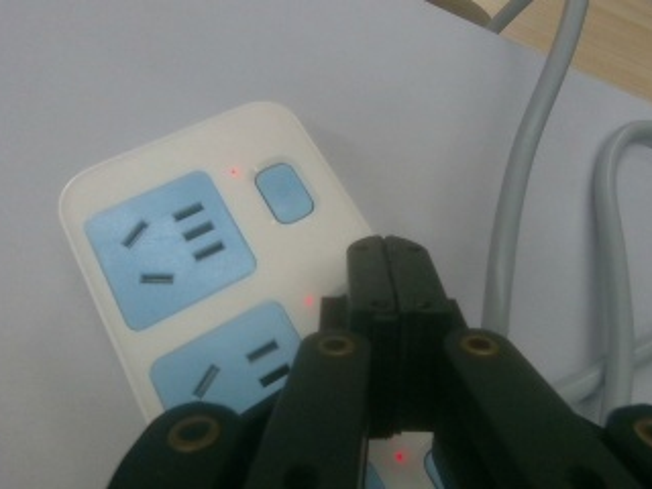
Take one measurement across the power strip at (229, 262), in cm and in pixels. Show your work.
Actual size ≈ 6.9 cm
Endpoints: (102, 316), (356, 209)
Apparent size = √((356 − 102)² + (316 − 209)²) = 276 px
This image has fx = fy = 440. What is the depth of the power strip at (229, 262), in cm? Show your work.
Distance = focal length × actual size ÷ apparent size = 440 × 6.9 ÷ 276 = 11.0 cm
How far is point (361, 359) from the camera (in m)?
0.07
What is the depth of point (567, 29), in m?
0.14
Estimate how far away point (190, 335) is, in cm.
10.6
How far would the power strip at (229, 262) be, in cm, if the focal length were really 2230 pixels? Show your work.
Distance = focal length × actual size ÷ apparent size = 2230 × 6.9 ÷ 276 = 55.8 cm
